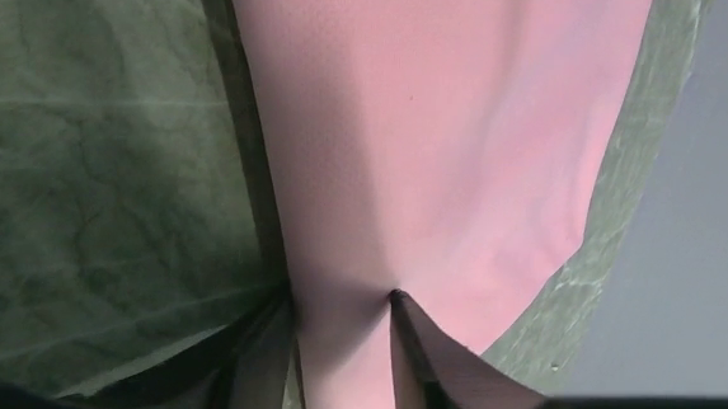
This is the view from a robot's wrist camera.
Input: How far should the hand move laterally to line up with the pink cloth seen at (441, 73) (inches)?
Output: Lining my fingers up with the pink cloth seen at (441, 73) takes a sideways move of 1.0 in to the right.
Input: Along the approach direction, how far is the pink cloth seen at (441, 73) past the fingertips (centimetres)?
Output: The axial distance from the jaws to the pink cloth seen at (441, 73) is 3.3 cm.
